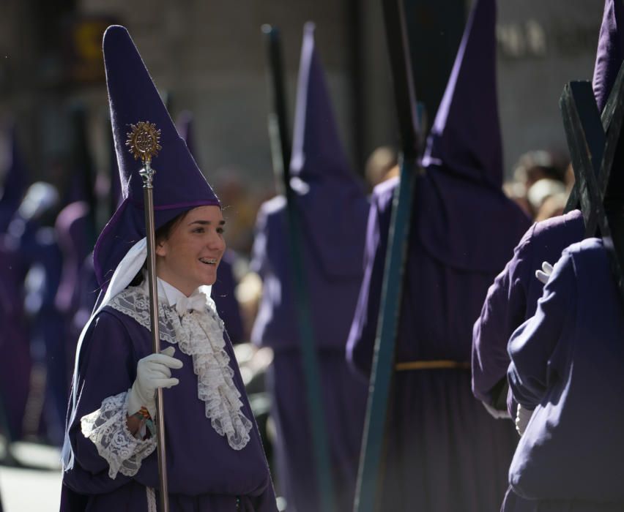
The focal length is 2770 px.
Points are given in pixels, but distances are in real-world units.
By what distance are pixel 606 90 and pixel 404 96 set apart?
2.60 meters

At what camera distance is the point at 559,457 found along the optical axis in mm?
6609

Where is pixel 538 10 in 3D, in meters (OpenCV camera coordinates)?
(1.28, -1.39, 15.70)

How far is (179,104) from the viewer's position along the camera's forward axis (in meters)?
34.9

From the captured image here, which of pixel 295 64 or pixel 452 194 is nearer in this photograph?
pixel 452 194

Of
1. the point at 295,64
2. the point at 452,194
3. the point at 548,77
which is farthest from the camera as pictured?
the point at 295,64

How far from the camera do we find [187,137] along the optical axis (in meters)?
14.9

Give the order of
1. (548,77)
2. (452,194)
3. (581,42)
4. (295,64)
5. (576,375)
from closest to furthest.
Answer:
(576,375)
(452,194)
(581,42)
(548,77)
(295,64)

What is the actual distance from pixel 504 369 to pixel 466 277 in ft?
8.93

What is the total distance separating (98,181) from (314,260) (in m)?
6.25

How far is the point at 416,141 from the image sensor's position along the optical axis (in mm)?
10586

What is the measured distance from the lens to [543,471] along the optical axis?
21.8ft

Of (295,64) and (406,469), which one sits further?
(295,64)

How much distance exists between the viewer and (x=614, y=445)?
658 cm

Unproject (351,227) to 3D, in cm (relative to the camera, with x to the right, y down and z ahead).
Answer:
(22, -15, 1510)

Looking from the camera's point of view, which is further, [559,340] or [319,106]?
[319,106]

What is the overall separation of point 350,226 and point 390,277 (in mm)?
4609

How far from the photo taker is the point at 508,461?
11078 millimetres

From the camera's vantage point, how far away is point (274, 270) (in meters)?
15.2

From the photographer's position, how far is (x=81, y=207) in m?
20.2

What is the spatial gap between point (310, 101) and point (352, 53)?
1885cm

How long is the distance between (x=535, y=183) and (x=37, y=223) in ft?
28.7

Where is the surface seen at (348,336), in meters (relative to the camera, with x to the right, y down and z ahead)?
(0.20, 0.44, 15.11)
